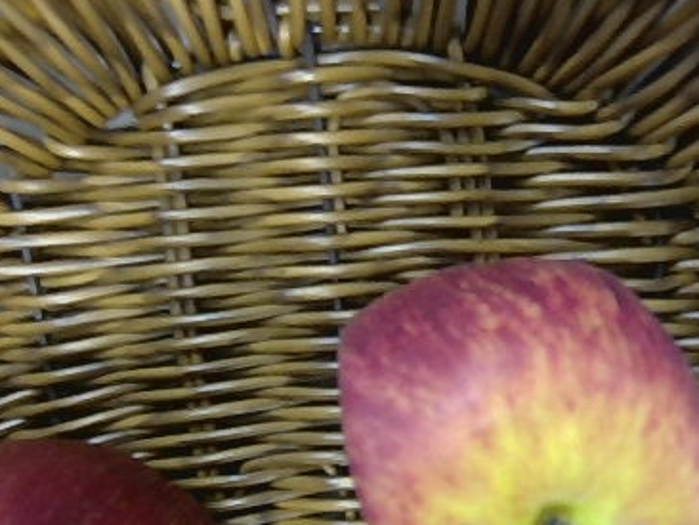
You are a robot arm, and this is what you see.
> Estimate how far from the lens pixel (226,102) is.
17.3 centimetres.
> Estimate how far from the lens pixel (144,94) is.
17.5 centimetres.
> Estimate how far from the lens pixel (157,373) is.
18.4 centimetres.
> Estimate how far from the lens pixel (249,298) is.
18.2 centimetres.
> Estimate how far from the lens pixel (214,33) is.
17.0 centimetres.
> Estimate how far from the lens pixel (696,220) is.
17.5 centimetres.
